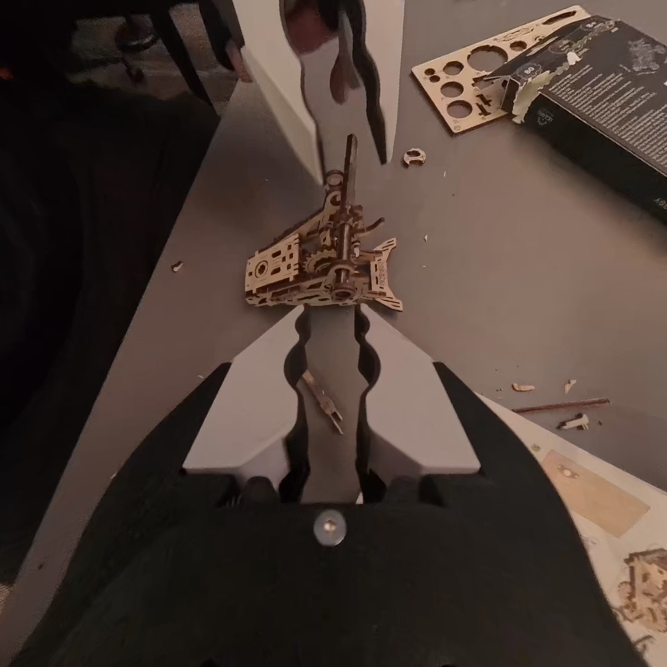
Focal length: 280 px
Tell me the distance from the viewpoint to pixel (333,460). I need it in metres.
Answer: 0.179 m
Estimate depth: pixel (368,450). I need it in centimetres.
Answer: 7.6 cm
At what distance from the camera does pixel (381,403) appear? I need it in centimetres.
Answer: 7.9 cm
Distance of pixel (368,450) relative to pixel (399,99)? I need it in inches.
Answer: 12.3 in
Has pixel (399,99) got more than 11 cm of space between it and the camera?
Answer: Yes
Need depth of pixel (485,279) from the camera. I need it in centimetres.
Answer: 20.2 cm
